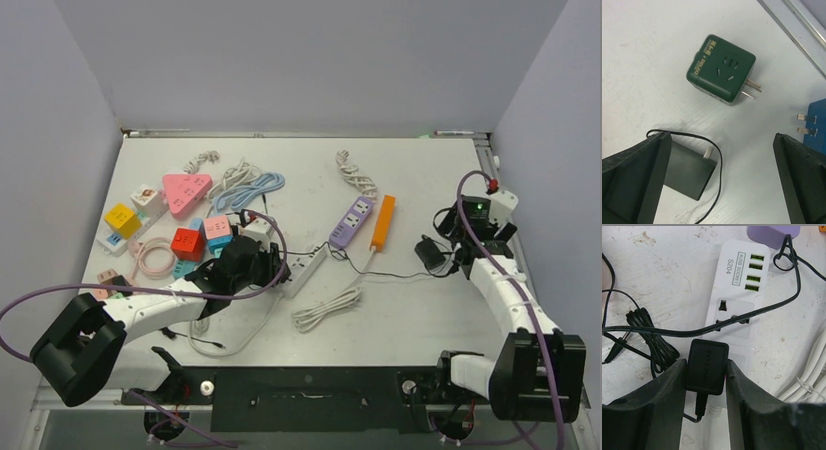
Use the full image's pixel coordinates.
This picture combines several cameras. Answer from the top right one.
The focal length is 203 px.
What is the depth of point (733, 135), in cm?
25.8
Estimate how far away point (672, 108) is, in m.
0.264
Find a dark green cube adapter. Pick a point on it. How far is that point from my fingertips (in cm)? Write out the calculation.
Where the fingertips would meet: pixel (721, 136), depth: about 14.9 cm
Dark green cube adapter: pixel (722, 70), depth: about 20.6 cm
Ahead = object depth - fingertip depth = 20.6 - 14.9 = 5.7 cm
Right of the fingertips: about -0.1 cm
Down from the fingertips: about -6.0 cm
Straight-line distance = sqrt(ahead^2 + right^2 + down^2) = sqrt(5.7^2 + (-0.1)^2 + (-6.0)^2) = 8.3 cm
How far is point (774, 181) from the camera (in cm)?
25.2
